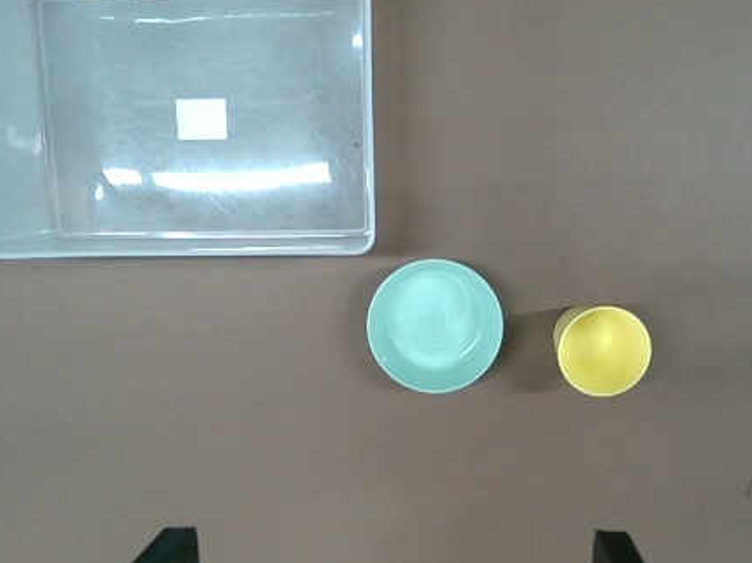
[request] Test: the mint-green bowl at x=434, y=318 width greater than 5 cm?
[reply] yep
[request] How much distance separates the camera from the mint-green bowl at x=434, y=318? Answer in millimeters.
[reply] 633 mm
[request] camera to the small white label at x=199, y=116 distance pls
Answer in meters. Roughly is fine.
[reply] 0.61 m
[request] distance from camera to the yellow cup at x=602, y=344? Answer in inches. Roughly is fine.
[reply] 24 in
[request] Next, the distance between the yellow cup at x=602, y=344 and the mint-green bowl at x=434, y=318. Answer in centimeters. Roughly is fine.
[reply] 16 cm
